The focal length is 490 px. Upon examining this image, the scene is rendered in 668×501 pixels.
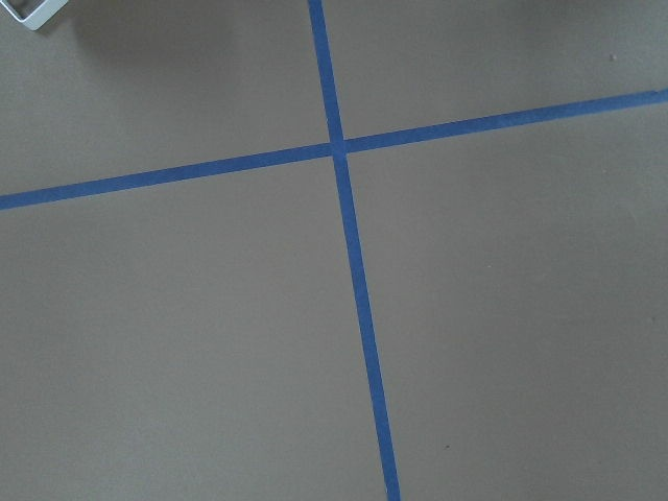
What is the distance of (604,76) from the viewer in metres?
0.344

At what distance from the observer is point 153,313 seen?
0.352 metres

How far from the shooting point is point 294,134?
1.138ft

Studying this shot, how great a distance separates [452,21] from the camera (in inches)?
13.52

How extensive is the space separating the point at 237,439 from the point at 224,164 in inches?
7.88

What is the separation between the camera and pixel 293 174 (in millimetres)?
348

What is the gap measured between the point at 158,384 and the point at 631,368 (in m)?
0.344

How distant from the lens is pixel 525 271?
348 mm

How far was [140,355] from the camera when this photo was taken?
1.158 ft

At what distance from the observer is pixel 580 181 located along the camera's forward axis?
1.135 feet

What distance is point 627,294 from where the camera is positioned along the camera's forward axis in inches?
13.70

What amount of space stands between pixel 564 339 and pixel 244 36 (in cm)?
31.6

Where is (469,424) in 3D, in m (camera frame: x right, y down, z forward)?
(0.098, 0.124, 0.352)

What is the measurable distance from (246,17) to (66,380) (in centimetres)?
29.3

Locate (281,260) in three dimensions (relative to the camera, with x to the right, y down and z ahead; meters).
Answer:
(-0.038, 0.005, 0.350)

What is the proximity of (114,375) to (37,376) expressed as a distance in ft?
0.188

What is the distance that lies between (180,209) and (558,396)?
1.000 feet

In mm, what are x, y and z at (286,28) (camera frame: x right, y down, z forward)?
(-34, -160, 345)
